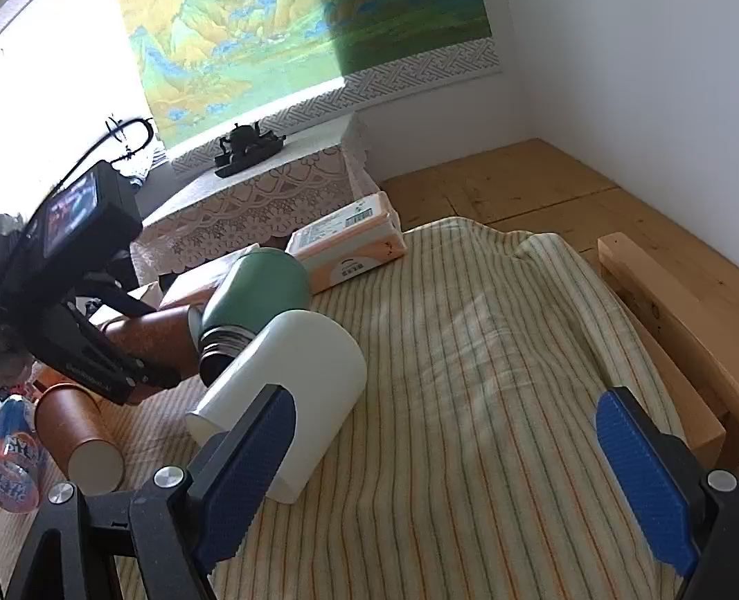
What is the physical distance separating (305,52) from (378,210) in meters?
1.443

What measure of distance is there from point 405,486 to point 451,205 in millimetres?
1217

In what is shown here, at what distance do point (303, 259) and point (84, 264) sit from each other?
22.2cm

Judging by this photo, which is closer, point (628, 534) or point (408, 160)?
point (628, 534)

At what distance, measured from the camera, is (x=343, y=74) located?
1.542 m

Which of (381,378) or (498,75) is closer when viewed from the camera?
(381,378)

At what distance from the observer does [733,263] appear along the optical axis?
623 millimetres

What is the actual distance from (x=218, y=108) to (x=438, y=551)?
184.3 cm

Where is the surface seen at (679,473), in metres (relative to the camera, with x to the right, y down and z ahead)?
(0.059, 0.036, 0.063)

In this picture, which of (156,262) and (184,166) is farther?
(184,166)

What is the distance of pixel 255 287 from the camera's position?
315mm

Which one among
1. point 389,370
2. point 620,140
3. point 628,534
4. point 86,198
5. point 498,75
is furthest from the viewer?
point 498,75

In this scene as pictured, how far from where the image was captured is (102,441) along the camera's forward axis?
0.265m

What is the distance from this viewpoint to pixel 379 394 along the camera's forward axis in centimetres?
27.1

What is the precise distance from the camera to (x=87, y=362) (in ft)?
0.724

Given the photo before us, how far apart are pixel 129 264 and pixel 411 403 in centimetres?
147.9

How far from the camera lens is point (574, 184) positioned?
3.795 ft

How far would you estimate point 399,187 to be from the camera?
163.7cm

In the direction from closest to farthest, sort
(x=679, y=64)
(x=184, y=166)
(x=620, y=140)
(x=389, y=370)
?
(x=389, y=370) < (x=679, y=64) < (x=620, y=140) < (x=184, y=166)

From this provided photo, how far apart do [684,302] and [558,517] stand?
20.5 cm

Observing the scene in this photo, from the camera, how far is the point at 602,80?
91.4 centimetres

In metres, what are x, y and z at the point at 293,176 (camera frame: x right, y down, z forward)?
(-0.202, -0.310, 1.052)

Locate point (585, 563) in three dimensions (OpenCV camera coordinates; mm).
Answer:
(81, 109, 132)
